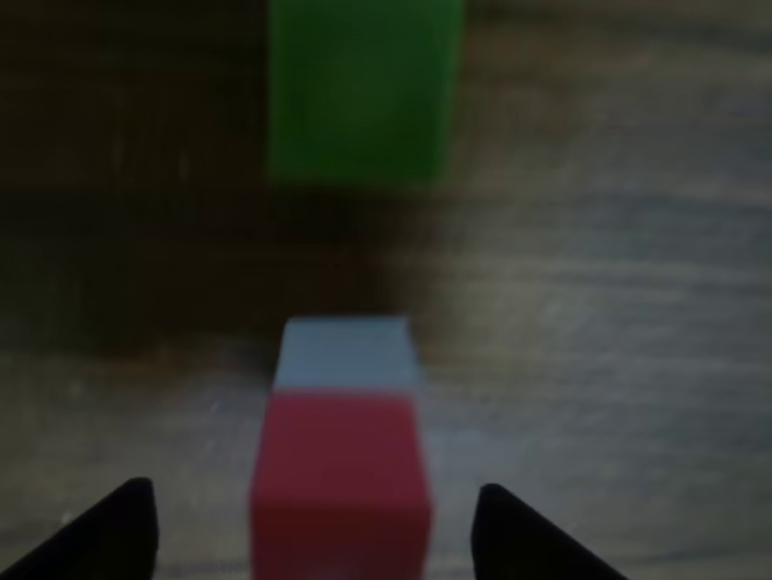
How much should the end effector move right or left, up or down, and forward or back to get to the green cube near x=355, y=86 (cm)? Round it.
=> Right: 1 centimeter; up: 7 centimeters; forward: 1 centimeter
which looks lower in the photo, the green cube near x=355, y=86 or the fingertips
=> The fingertips
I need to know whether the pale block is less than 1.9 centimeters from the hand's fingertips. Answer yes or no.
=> No
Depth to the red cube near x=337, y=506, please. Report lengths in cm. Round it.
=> 8 centimeters
